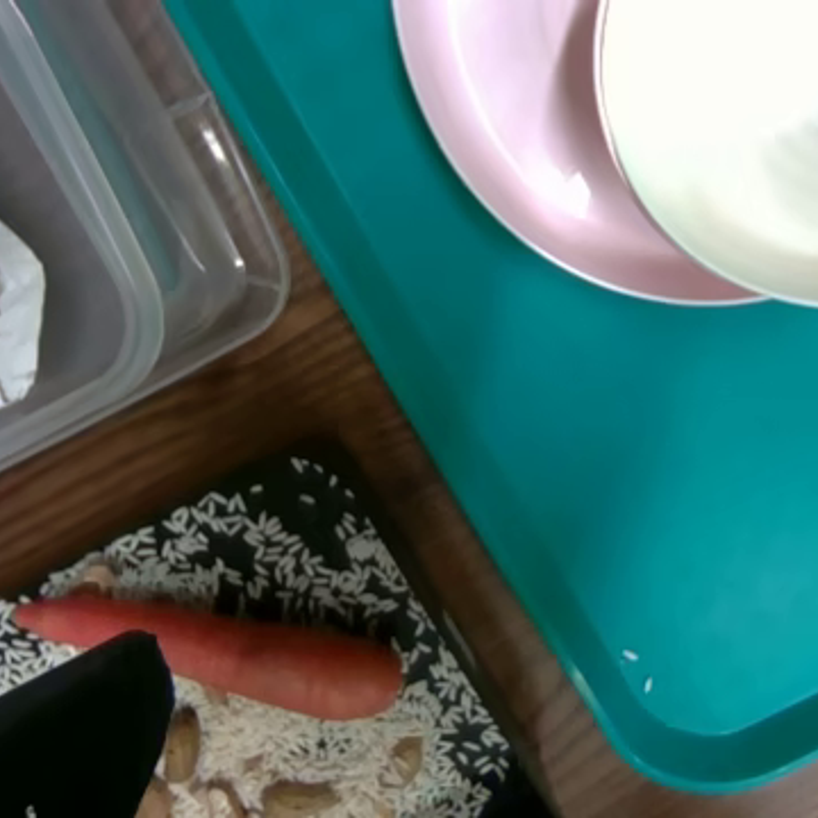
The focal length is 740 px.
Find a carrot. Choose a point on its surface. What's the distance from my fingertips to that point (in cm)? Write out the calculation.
Where the fingertips would meet: at (515, 671), depth ≈ 9.5 cm
Carrot: at (310, 671), depth ≈ 24.5 cm
Ahead = object depth - fingertip depth = 24.5 - 9.5 = 15.0 cm
Right of the fingertips ≈ -7.0 cm
Down from the fingertips ≈ 5.3 cm
Straight-line distance = √(ahead² + right² + down²) = √(15.0² + (-7.0)² + 5.3²) = 17.4 cm
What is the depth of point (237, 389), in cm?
25.1
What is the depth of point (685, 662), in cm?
28.0
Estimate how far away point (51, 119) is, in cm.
21.8
